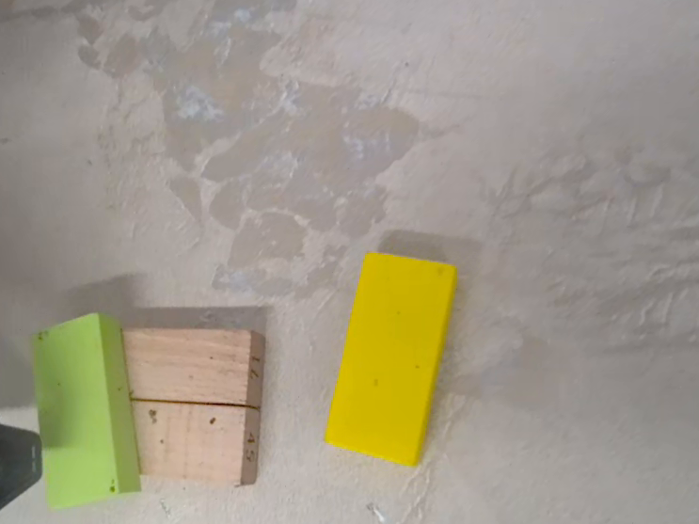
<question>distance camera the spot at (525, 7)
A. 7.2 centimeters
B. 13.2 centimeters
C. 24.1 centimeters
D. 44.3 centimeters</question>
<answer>C.</answer>
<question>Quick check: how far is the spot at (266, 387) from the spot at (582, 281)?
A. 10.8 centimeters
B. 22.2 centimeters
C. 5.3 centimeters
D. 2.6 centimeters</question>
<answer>A.</answer>
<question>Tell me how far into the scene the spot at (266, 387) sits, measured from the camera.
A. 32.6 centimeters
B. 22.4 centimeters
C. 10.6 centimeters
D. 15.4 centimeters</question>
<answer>B.</answer>
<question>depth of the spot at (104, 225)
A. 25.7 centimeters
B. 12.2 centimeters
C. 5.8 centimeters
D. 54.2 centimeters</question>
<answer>A.</answer>
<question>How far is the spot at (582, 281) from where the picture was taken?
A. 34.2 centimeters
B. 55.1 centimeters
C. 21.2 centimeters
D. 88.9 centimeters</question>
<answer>C.</answer>
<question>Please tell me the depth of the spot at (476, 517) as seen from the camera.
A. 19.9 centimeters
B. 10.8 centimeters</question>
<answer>A.</answer>
